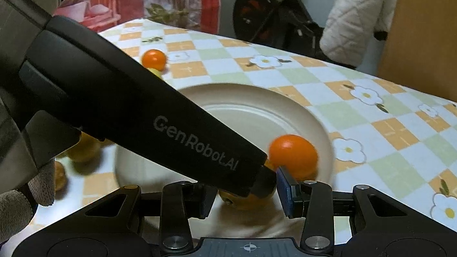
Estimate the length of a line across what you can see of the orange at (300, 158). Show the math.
True span ≈ 4.3 cm
Endpoints: (271, 143), (317, 167)
Span in the image = sqrt((317 - 271)^2 + (167 - 143)^2) = 52 px
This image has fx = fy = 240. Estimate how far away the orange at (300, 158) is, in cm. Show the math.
Depth = focal length * true span / span in the image = 240 * 4.3 / 52 = 19.8 cm
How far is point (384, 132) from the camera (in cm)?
26.8
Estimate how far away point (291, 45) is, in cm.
119.3
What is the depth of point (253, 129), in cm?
25.1
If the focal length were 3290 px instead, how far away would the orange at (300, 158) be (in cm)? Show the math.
Depth = focal length * true span / span in the image = 3290 * 4.3 / 52 = 272.1 cm
